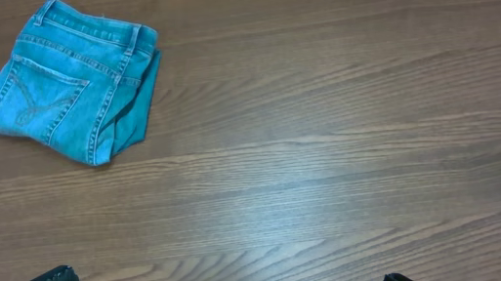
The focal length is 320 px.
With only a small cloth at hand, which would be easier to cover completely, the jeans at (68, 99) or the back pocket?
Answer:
The back pocket
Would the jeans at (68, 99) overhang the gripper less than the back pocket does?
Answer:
No
